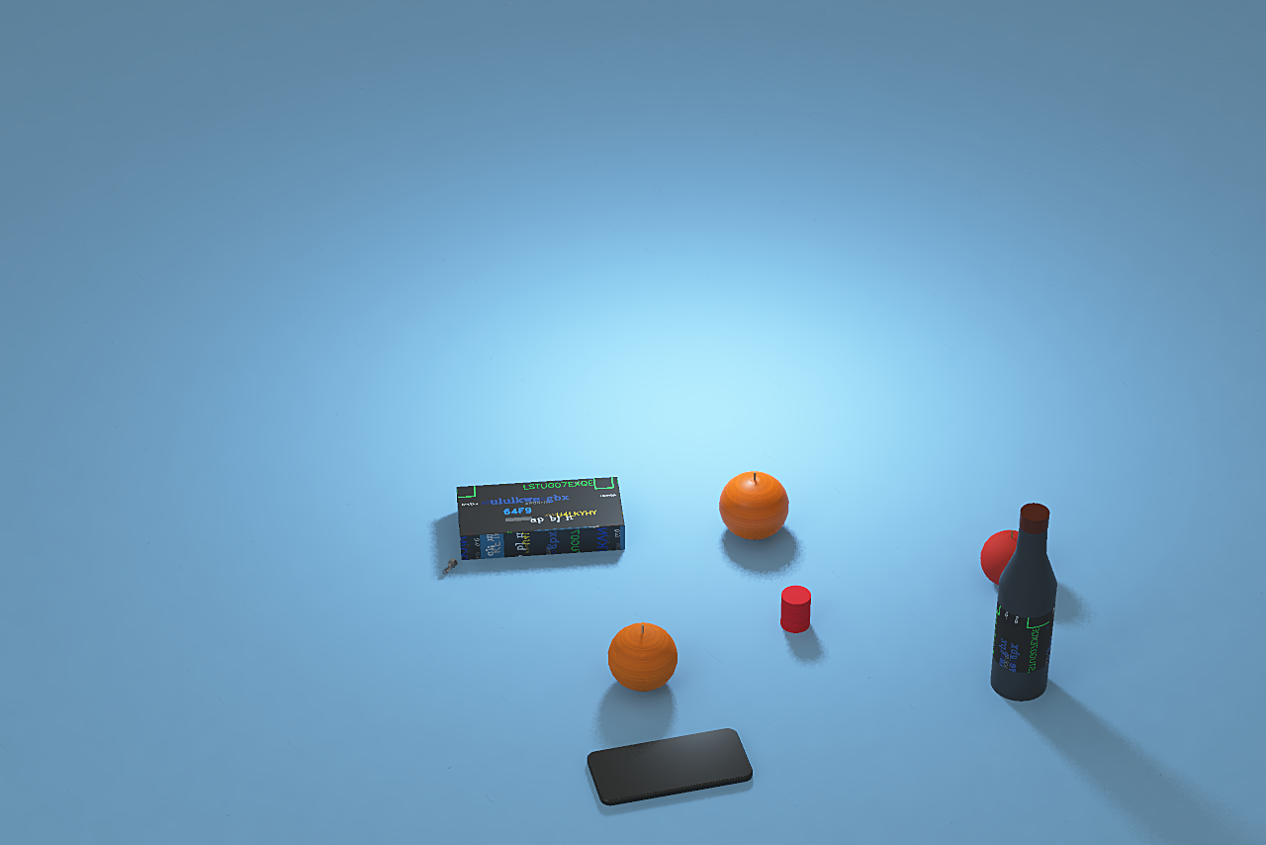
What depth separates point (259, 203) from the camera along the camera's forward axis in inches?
155.31

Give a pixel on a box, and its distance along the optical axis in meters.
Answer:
(540, 518), 3.339 meters

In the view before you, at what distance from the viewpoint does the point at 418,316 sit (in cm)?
372.9

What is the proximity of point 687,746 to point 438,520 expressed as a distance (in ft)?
1.570

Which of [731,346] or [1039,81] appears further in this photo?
[1039,81]

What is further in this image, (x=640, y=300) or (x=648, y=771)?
(x=640, y=300)

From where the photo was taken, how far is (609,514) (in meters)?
3.346

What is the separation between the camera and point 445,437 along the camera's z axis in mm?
3523

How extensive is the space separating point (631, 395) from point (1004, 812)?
0.816 meters

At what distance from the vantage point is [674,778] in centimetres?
303.9

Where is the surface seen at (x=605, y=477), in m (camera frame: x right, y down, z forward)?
(-0.031, 0.063, 3.401)

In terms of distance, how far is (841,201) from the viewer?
12.933 ft

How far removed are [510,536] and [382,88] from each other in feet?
3.520

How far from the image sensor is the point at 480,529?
3324 millimetres

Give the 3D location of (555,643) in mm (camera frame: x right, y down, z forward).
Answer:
(-84, 240, 3222)

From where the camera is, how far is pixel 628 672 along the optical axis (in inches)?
122.85

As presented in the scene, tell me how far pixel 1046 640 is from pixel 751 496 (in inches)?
15.63

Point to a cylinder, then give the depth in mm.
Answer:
[795, 609], 3213 mm

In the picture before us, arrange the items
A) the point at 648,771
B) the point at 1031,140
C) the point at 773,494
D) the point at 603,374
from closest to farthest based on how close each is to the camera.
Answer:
1. the point at 648,771
2. the point at 773,494
3. the point at 603,374
4. the point at 1031,140
